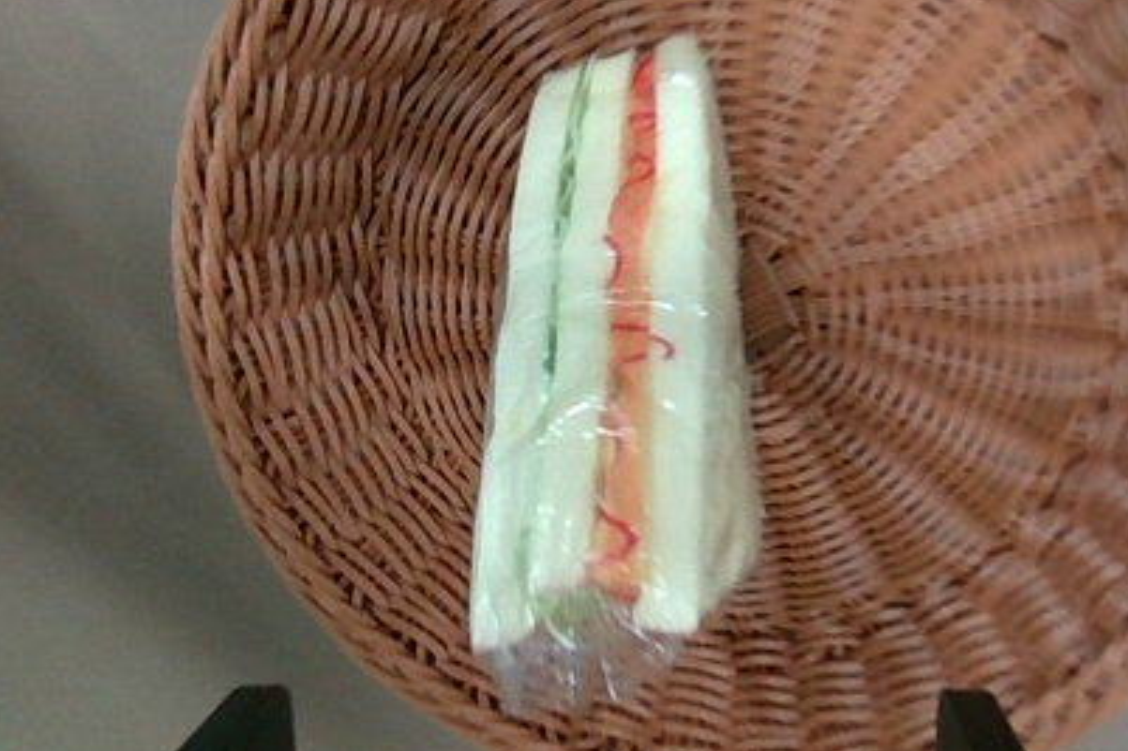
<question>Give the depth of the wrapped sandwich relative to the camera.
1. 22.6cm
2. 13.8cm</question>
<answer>1.</answer>
